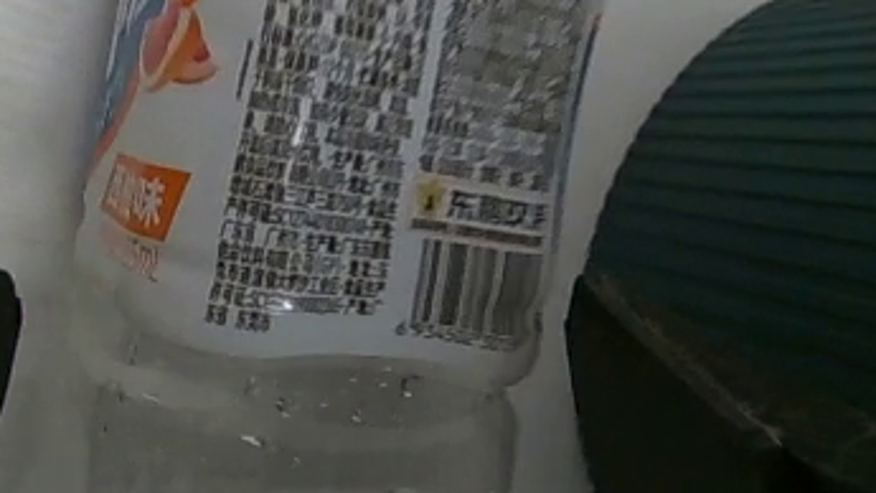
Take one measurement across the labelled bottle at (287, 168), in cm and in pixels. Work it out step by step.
Physical size ≈ 6.5 cm
Endpoints: (97, 131), (558, 222)
Size in the image = √((558 - 97)² + (222 - 131)²) = 470 px
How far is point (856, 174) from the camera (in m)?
0.159
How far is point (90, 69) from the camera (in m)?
0.166
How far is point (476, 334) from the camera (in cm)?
13.1
